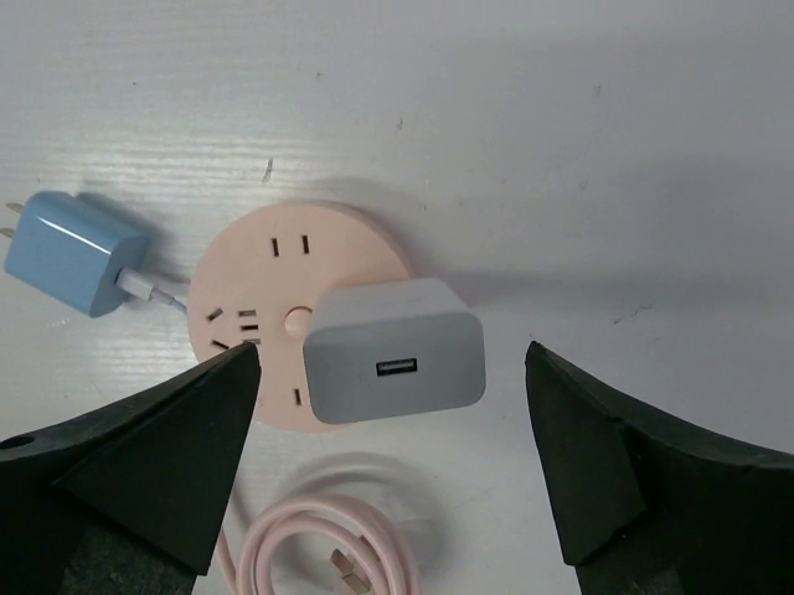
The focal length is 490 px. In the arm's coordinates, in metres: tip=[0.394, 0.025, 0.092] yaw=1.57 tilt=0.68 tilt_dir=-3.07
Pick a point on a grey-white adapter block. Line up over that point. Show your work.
Grey-white adapter block: at (395, 351)
Where the gripper would land: (389, 355)
Error right in the picture ≈ 0.002 m
Error up in the picture ≈ 0.003 m
Picture right, in the arm's axes = (cos(yaw), sin(yaw)) = (cos(1.57), sin(1.57)) = (0.001, 1.000)
Picture up, in the arm's axes = (-sin(yaw), cos(yaw)) = (-1.000, 0.001)
Move = error right × picture right + error up × picture up = 0.002 × (0.001, 1.000) + 0.003 × (-1.000, 0.001) = (-0.003, 0.002) m
Goal = tip + move = (0.394, 0.025) + (-0.003, 0.002) = (0.391, 0.027) m
Distance to move = √((-0.003)² + 0.002²) = 0.004 m
Lined up to begin with (within 0.02 m)? 0.004 < 0.02, so yes
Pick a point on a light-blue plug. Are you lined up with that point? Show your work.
Light-blue plug: at (75, 254)
Where the gripper would land: (389, 355)
Error right in the picture ≈ -0.140 m
Error up in the picture ≈ 0.024 m
Picture right, in the arm's axes = (cos(yaw), sin(yaw)) = (cos(1.57), sin(1.57)) = (0.001, 1.000)
Picture up, in the arm's axes = (-sin(yaw), cos(yaw)) = (-1.000, 0.001)
Move = error right × picture right + error up × picture up = -0.140 × (0.001, 1.000) + 0.024 × (-1.000, 0.001) = (-0.024, -0.140) m
Goal = tip + move = (0.394, 0.025) + (-0.024, -0.140) = (0.370, -0.115) m
Distance to move = √((-0.024)² + (-0.140)²) = 0.142 m
Lined up (within 0.02 m)? 0.142 ≥ 0.02, so no
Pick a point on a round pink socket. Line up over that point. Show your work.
Round pink socket: at (267, 267)
Where the gripper would land: (389, 355)
Error right in the picture ≈ -0.057 m
Error up in the picture ≈ 0.019 m
Picture right, in the arm's axes = (cos(yaw), sin(yaw)) = (cos(1.57), sin(1.57)) = (0.001, 1.000)
Picture up, in the arm's axes = (-sin(yaw), cos(yaw)) = (-1.000, 0.001)
Move = error right × picture right + error up × picture up = -0.057 × (0.001, 1.000) + 0.019 × (-1.000, 0.001) = (-0.019, -0.057) m
Goal = tip + move = (0.394, 0.025) + (-0.019, -0.057) = (0.375, -0.032) m
Distance to move = √((-0.019)² + (-0.057)²) = 0.060 m
Lined up to begin with (within 0.02 m)? 0.060 ≥ 0.02, so no
